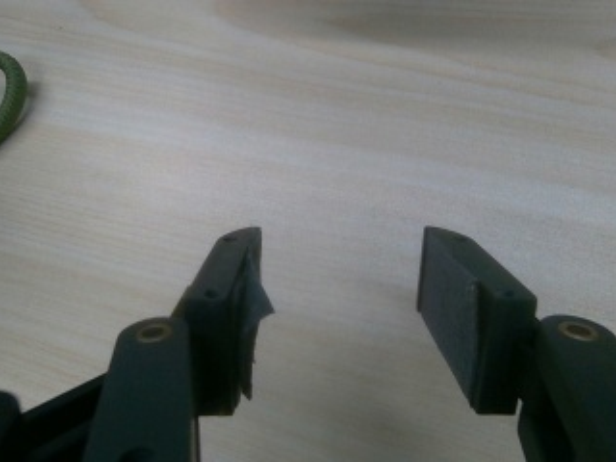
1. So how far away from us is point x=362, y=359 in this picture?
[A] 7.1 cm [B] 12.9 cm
B
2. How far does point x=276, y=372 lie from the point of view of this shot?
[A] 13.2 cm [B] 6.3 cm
A
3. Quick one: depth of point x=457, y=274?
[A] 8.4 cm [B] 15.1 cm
A
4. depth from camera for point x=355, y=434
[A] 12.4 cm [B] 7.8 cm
A
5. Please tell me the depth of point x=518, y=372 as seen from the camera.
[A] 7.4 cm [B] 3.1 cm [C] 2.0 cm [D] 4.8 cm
A
